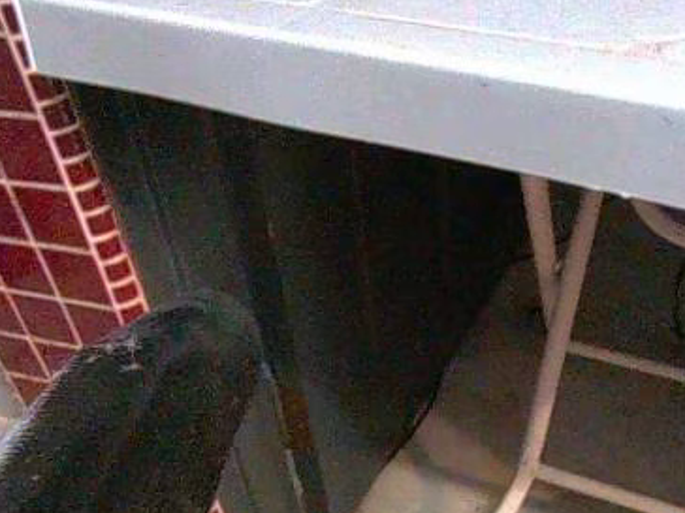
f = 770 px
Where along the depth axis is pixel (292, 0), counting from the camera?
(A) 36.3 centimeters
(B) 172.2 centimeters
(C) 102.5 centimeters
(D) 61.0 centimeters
A
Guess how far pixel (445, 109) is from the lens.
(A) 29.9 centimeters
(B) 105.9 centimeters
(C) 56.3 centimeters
A
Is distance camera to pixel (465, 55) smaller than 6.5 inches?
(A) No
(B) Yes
A
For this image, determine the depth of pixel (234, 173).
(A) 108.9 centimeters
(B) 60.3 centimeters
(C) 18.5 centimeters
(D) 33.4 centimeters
B
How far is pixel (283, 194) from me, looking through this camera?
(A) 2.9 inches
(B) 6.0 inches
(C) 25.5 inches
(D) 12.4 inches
C
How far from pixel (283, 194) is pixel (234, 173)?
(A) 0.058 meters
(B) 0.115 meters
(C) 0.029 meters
A
